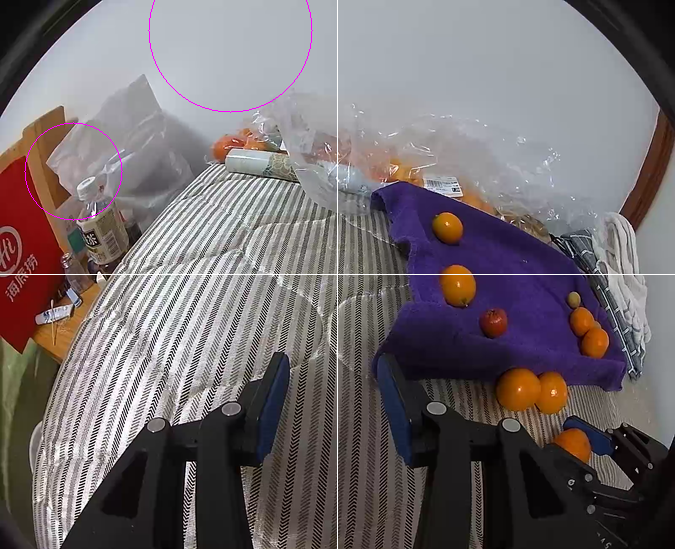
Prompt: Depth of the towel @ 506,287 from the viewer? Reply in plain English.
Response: In camera coordinates, the towel @ 506,287 has a depth of 9.2 in.

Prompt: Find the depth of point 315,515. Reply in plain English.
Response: Point 315,515 lies at roughly 3.5 in from the camera.

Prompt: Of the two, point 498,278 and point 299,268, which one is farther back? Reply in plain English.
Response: Out of point 498,278 and point 299,268, the one further from the camera is point 498,278.

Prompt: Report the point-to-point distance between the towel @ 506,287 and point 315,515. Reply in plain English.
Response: As the crow flies, the towel @ 506,287 to point 315,515 is 10.5 in.

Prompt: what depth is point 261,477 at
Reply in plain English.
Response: From the viewpoint of this photo, point 261,477 is 3.8 in away.

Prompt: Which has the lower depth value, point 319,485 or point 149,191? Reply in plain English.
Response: Depth-wise, of point 319,485 and point 149,191, the nearer is point 319,485.

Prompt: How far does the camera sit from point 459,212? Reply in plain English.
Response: Looking through the camera, point 459,212 is about 10.8 in away.

